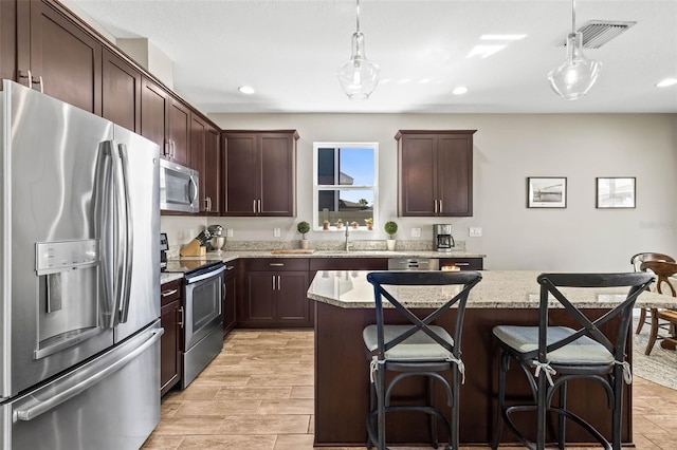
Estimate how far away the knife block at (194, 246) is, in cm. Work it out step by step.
Edges: (179, 251), (206, 251)
Actual size ≈ 28.1 cm
Size in the image = 206 - 179 = 27 px
Focal length ≈ 370 px
Distance = focal length * actual size / size in the image = 370 * 28.1 / 27 = 385.1 cm
